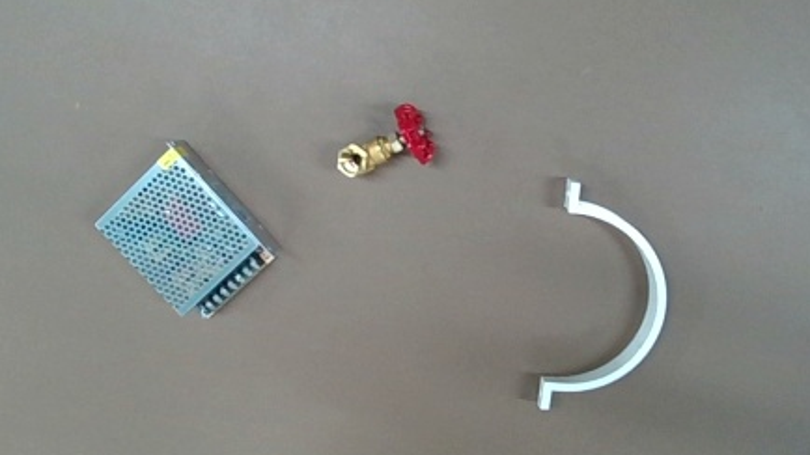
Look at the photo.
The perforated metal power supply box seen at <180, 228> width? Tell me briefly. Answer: The true width of the perforated metal power supply box seen at <180, 228> is 5.0 in.
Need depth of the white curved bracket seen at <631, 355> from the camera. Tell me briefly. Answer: The camera is separated from the white curved bracket seen at <631, 355> by 24.0 in.
